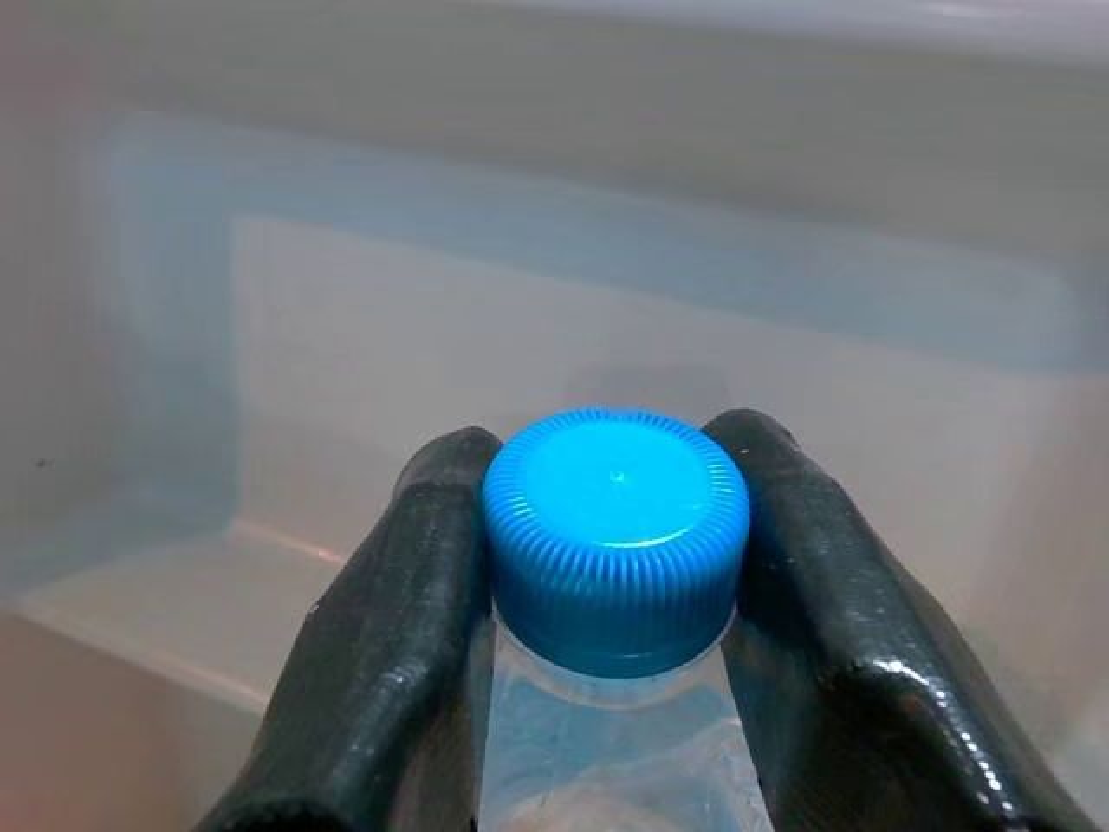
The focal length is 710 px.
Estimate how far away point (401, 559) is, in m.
0.07
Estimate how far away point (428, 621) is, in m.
0.06
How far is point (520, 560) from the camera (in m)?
0.07
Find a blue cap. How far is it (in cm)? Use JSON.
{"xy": [617, 512], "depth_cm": 7.2}
